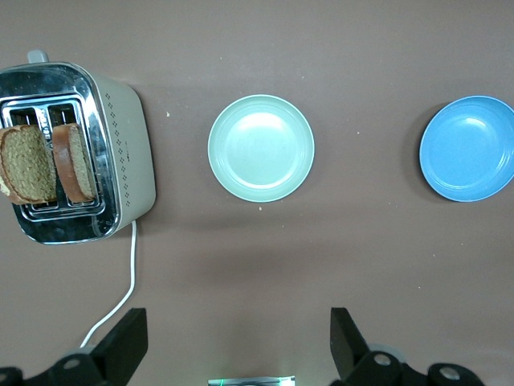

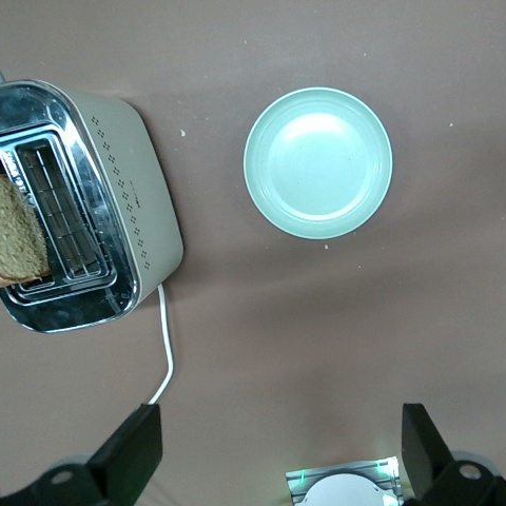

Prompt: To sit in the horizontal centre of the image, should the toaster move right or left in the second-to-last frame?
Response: Right

